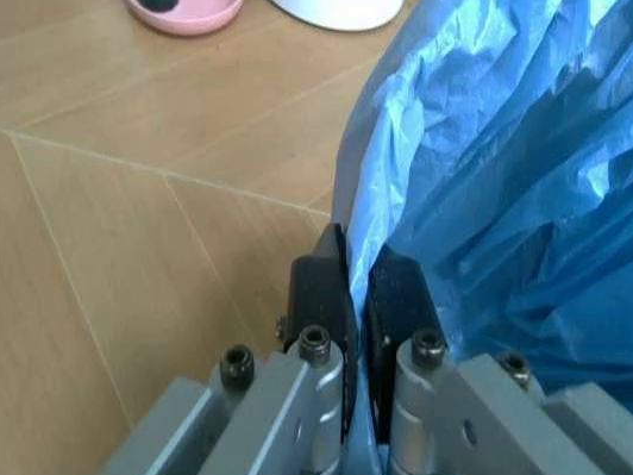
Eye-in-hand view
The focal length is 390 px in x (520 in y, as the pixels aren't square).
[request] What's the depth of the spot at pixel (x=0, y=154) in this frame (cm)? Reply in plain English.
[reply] I'd estimate 51.1 centimeters.
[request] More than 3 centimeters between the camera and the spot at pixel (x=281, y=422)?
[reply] yep
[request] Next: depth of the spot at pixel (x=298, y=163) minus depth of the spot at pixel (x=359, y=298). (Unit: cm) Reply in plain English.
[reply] The spot at pixel (x=298, y=163) is 48.6 centimeters farther back.
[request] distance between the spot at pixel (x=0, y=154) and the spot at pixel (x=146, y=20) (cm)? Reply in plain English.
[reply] 26.9 centimeters
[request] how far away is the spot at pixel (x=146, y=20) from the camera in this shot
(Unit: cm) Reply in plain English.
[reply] The depth is 64.8 centimeters.
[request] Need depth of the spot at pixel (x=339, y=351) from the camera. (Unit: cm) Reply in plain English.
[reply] Its depth is about 9.5 centimeters.
